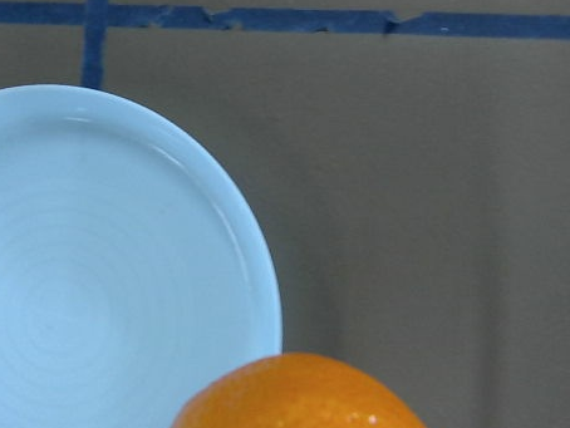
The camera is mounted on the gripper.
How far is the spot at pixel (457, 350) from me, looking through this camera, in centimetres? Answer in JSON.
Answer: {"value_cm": 24.1}
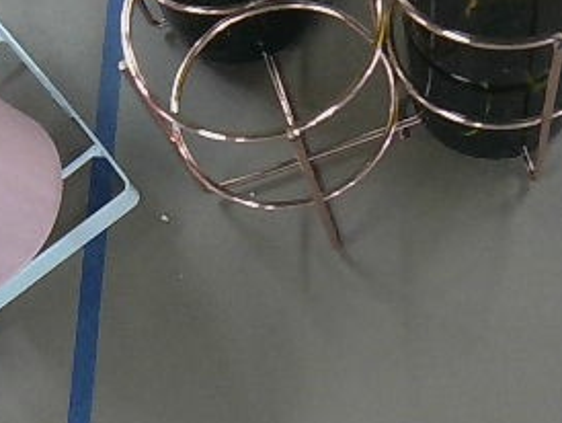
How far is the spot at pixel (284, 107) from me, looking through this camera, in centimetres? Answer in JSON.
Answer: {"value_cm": 42.6}
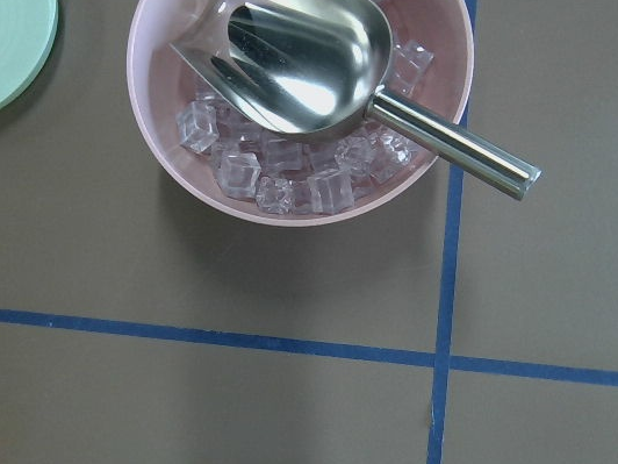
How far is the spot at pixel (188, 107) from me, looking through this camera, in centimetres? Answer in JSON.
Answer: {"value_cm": 35.5}
